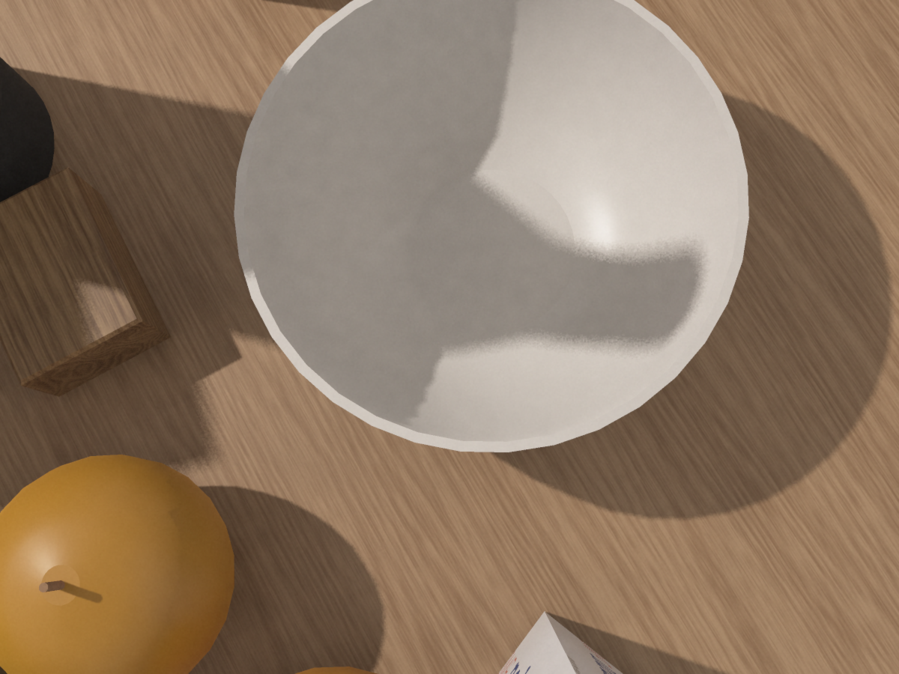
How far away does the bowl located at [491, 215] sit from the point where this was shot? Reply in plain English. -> Measured from the camera, the bowl located at [491, 215] is 0.352 m away.
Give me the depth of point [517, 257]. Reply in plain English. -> Along the camera's viewing axis, point [517, 257] is 0.348 m out.
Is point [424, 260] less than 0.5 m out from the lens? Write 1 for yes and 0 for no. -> 1
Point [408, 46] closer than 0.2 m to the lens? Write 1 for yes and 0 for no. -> 0
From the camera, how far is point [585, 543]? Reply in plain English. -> Judging by eye, point [585, 543] is 0.333 m from the camera.
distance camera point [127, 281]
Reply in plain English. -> Measured from the camera, point [127, 281] is 0.333 m away.
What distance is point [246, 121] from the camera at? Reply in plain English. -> From where the picture was taken, point [246, 121] is about 0.367 m away.
